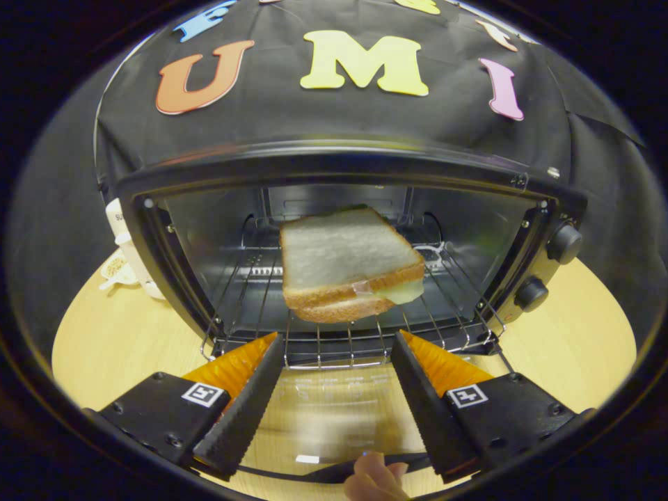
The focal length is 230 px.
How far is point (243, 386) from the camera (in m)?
0.08
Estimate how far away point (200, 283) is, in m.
0.14
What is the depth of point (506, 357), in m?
0.17
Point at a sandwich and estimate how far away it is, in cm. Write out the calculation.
Position in the image: (353, 265)
Opposite edges: (283, 278), (416, 251)
Apparent size = √((416 - 283)² + (278 - 251)²) = 136 px
Real size ≈ 10.0 cm
Depth = focal length × real size / apparent size = 230 × 10.0 / 136 = 16.9 cm
